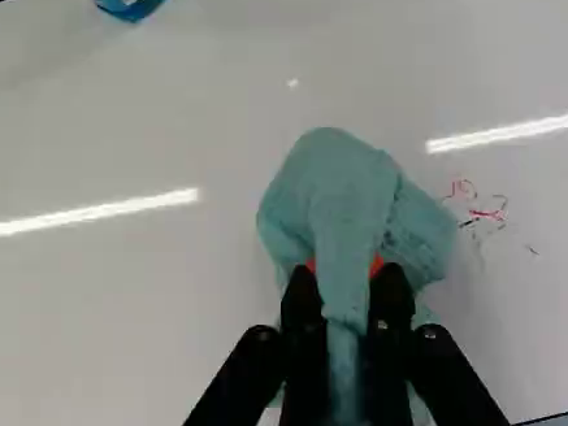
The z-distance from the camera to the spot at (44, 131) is 40.2 centimetres.
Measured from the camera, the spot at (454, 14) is 30.8 centimetres away.
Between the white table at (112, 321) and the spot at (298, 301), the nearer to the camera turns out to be the spot at (298, 301).
